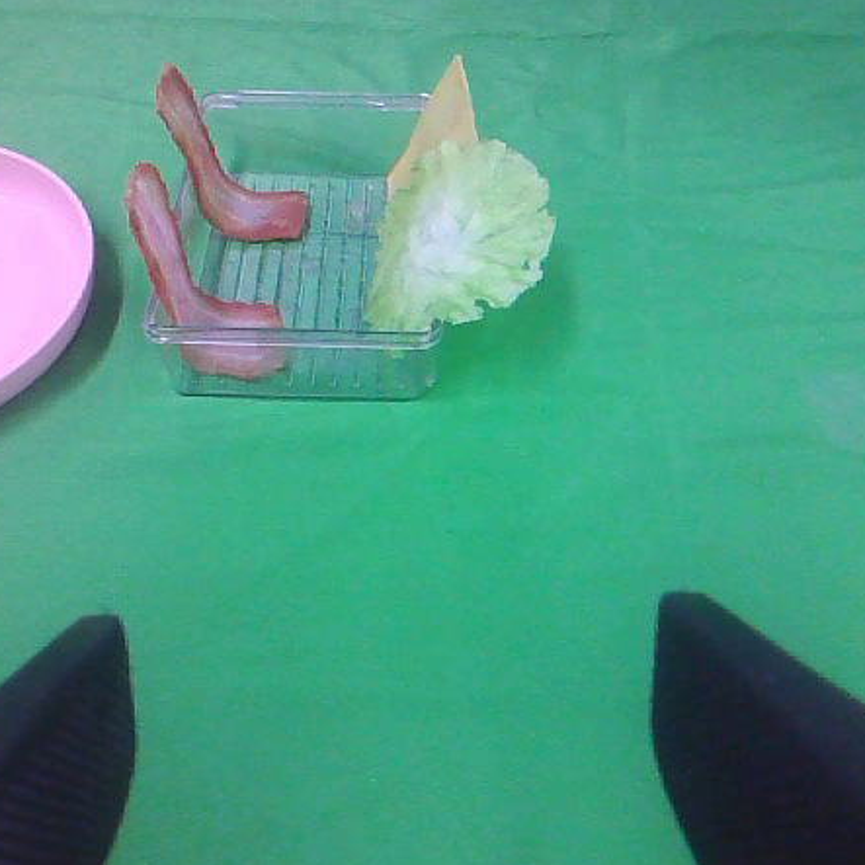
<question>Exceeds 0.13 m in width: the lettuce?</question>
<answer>No</answer>
